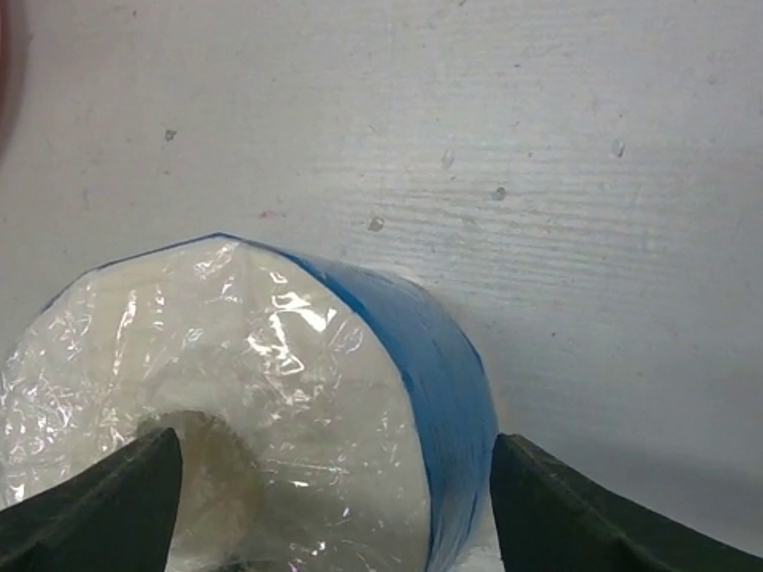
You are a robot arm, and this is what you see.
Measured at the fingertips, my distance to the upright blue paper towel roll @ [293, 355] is 23 millimeters.
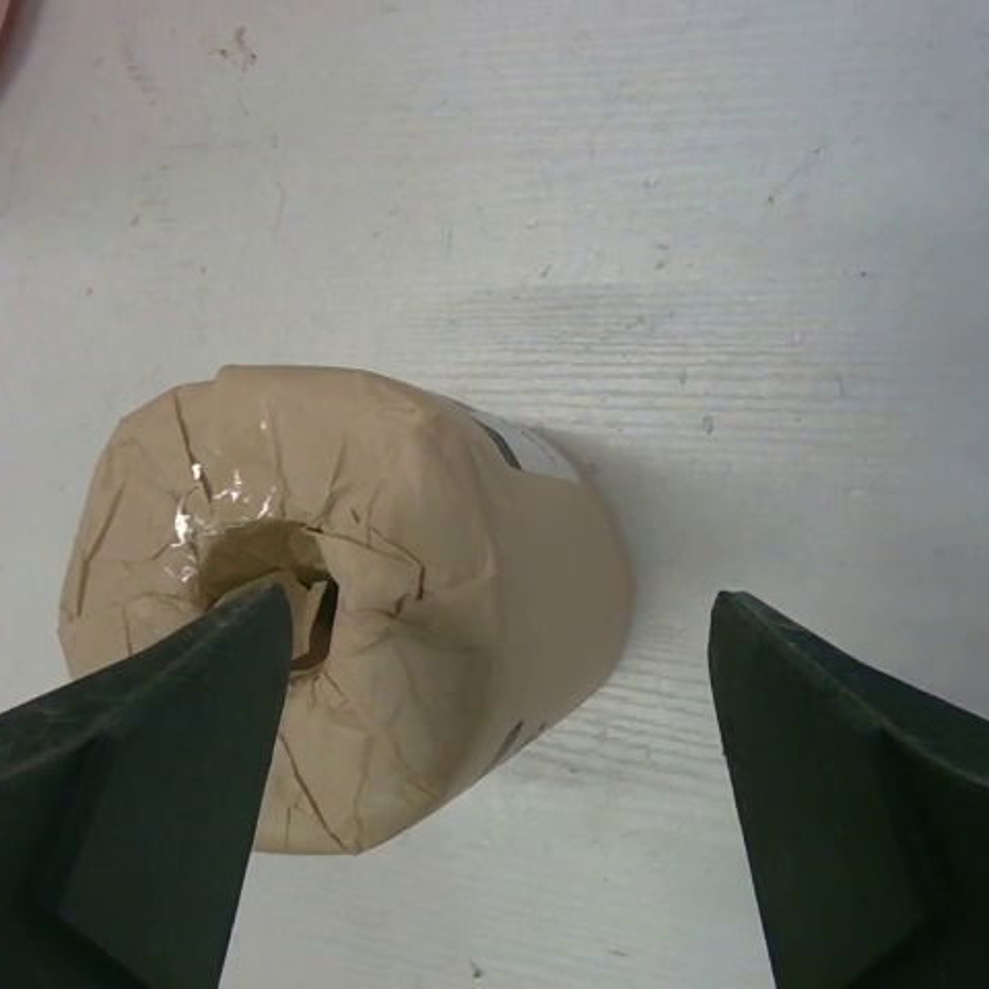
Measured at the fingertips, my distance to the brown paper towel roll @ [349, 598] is 39 millimeters.
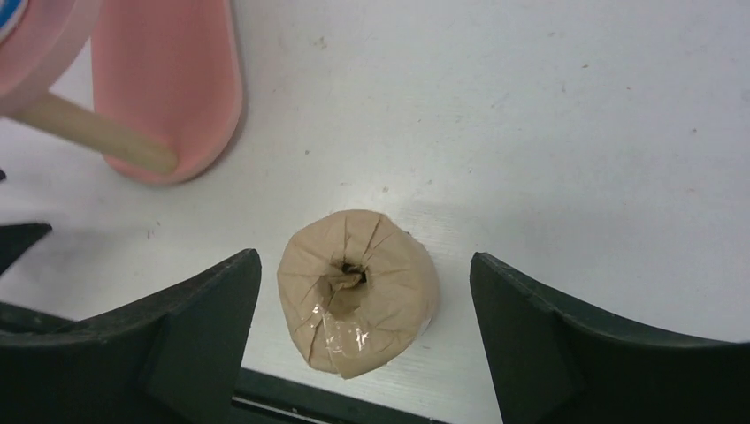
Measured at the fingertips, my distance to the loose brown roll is 100 millimeters.
